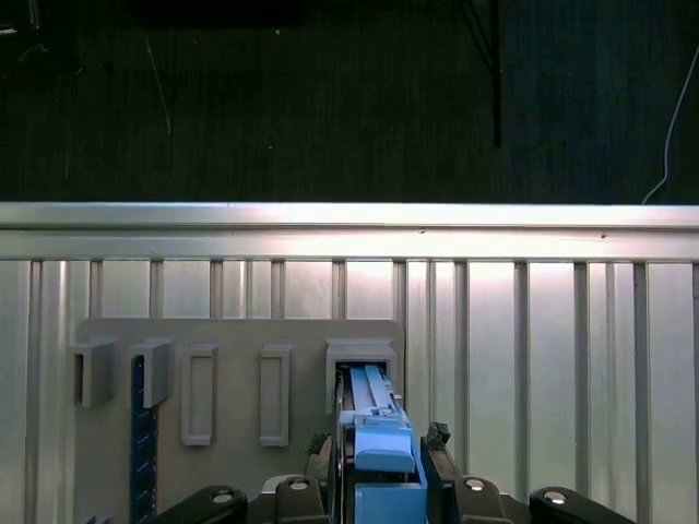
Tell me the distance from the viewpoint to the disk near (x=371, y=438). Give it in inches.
In camera coordinates, the disk near (x=371, y=438) has a depth of 5.1 in.
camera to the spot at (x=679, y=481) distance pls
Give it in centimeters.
Seen from the camera, the spot at (x=679, y=481) lies at a depth of 27.7 cm.
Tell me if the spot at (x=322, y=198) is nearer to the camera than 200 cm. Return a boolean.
true
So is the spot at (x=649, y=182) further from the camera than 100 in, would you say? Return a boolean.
false
